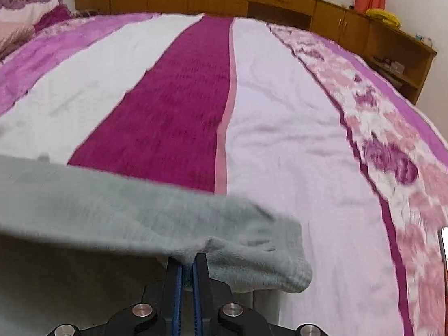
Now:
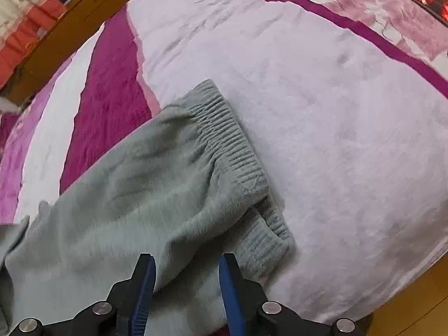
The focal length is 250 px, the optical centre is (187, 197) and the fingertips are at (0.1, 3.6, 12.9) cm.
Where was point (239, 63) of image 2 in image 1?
[314, 222]
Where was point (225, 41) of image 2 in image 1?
[313, 182]
